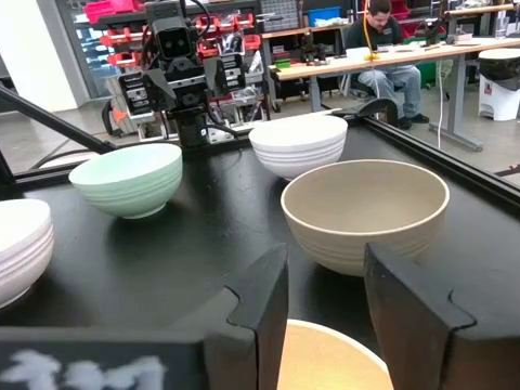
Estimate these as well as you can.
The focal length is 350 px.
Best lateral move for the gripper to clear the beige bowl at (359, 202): left.
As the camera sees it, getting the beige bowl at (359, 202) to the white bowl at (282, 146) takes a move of 8.8 cm to the left, 7.5 cm up and 9.3 cm forward.
